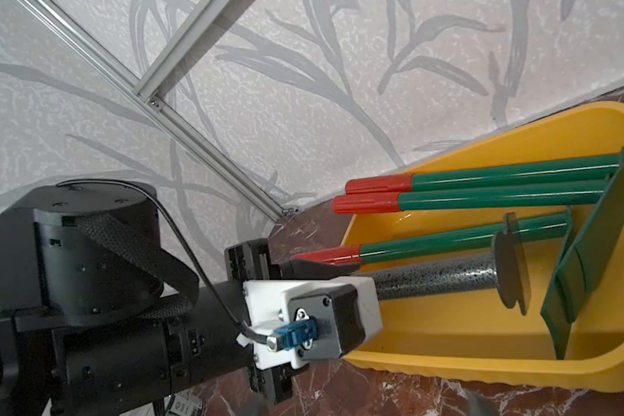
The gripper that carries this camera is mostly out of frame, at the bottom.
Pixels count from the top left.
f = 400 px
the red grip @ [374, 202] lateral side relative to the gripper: right
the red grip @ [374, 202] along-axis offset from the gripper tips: 15 in
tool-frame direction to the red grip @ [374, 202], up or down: down
